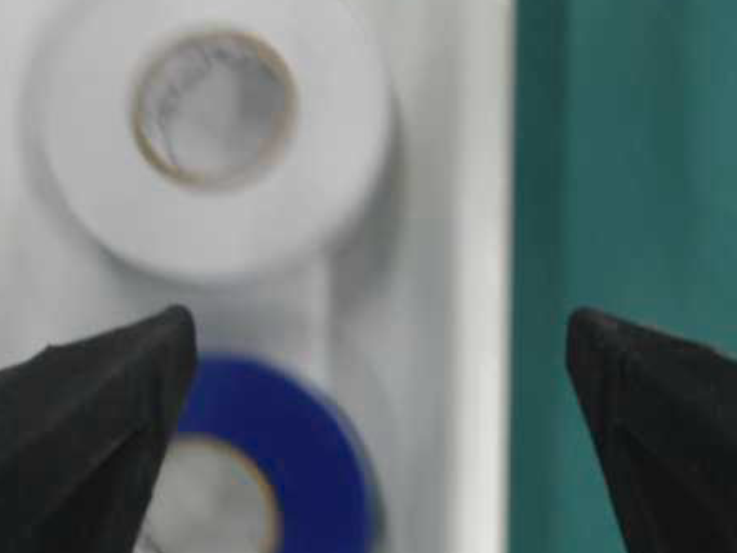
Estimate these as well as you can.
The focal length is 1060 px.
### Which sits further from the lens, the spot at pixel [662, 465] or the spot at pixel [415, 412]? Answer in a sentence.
The spot at pixel [415, 412] is further away.

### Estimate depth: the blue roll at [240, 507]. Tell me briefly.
About 9.3 inches from the camera.

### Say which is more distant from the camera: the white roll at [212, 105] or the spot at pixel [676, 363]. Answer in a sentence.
The white roll at [212, 105] is the farther one.

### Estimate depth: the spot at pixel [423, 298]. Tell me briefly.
Around 9.4 inches.

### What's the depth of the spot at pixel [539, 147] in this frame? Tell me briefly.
Close to 9.5 inches.

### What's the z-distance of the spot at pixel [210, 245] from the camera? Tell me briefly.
Somewhere near 9.0 inches.

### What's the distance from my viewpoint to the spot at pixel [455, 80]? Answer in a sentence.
It's 8.3 inches away.

